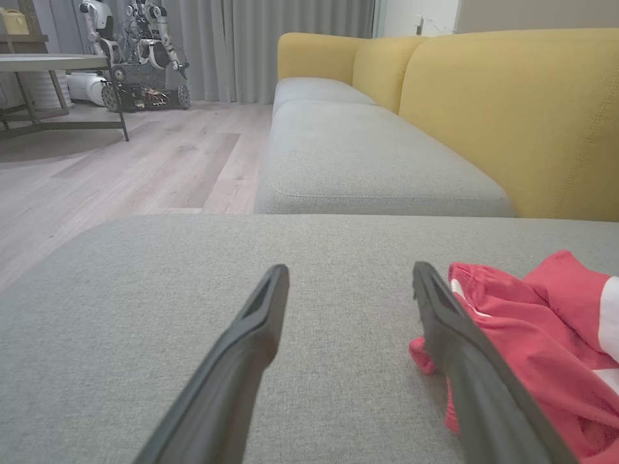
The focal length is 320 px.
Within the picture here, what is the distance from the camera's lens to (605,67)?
0.506 metres

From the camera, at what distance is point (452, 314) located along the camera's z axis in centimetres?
7.8

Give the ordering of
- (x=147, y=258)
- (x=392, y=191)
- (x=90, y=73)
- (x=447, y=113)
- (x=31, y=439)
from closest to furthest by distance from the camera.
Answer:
(x=31, y=439) → (x=147, y=258) → (x=392, y=191) → (x=447, y=113) → (x=90, y=73)

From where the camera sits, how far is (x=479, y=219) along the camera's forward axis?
18.00 inches

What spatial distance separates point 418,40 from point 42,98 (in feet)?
9.083

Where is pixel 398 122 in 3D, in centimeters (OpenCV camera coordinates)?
(33.5, -41.6, 117.0)

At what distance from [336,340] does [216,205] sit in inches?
46.04

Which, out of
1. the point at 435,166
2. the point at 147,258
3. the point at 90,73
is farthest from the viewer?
the point at 90,73

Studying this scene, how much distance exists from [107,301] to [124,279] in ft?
0.105

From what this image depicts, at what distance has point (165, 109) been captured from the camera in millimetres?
3047

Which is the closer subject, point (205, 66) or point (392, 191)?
point (392, 191)

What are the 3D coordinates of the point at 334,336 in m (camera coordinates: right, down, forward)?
(0.020, 0.083, 0.247)

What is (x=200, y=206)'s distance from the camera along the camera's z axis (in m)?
1.326

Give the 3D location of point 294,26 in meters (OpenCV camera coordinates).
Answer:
(-0.148, -2.126, 3.331)

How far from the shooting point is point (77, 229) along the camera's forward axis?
1.145 meters

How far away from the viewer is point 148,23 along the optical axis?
9.586 feet

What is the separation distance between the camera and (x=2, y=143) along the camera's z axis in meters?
1.984

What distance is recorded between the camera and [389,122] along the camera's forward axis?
113.0 centimetres

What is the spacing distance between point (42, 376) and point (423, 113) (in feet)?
4.400

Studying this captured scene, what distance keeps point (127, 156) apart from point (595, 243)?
6.691ft

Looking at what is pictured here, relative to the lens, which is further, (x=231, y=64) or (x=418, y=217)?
(x=231, y=64)

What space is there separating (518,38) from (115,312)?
40.23 inches

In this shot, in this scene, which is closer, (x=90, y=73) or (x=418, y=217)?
(x=418, y=217)
